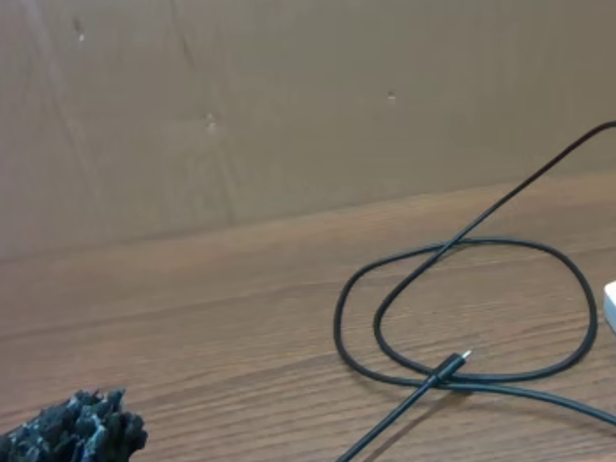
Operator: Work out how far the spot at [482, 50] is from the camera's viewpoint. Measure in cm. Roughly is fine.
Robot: I'd say 56 centimetres.
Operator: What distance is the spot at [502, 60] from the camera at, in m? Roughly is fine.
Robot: 0.56 metres, roughly.
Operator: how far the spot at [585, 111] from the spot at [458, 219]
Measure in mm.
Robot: I'd say 188 millimetres.
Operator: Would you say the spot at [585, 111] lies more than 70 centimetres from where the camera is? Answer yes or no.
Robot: No
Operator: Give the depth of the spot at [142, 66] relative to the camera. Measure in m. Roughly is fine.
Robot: Estimated at 0.61 metres.
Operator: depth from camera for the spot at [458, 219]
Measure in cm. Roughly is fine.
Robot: That's 55 centimetres.
